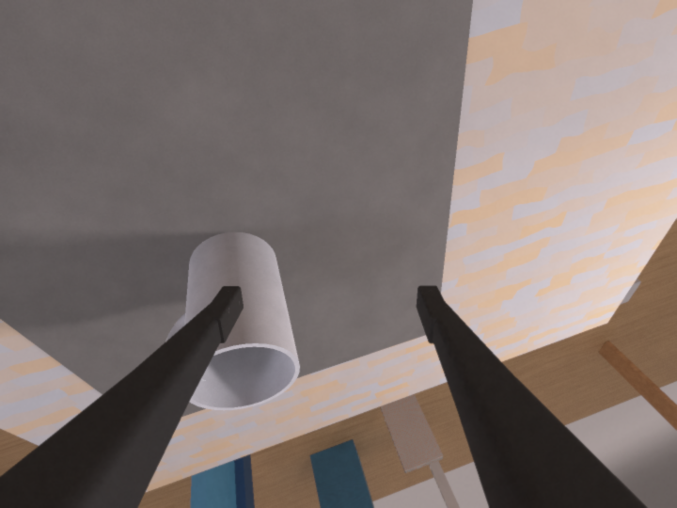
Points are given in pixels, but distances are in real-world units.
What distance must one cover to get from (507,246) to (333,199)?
22.1 centimetres

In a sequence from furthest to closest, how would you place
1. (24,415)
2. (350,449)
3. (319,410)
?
(350,449), (319,410), (24,415)

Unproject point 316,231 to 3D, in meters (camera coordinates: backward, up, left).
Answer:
(-0.287, 0.019, 0.019)

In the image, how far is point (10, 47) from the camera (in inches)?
6.48

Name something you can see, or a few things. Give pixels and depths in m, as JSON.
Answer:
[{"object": "mug", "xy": [253, 327], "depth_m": 0.197}]

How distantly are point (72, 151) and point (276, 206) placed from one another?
0.13 meters

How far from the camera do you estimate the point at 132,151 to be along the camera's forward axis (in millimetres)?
209

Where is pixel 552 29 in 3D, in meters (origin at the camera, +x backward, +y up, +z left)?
(-0.235, 0.156, -0.149)

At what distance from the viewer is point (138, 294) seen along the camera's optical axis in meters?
0.28

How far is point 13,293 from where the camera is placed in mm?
247

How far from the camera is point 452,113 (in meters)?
0.25

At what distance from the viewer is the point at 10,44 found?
164 mm

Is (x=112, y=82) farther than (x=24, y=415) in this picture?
No

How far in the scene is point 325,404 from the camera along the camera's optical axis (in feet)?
1.62

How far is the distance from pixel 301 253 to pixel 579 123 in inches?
10.57

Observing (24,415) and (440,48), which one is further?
(24,415)

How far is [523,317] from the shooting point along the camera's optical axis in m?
0.49

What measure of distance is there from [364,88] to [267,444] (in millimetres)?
521
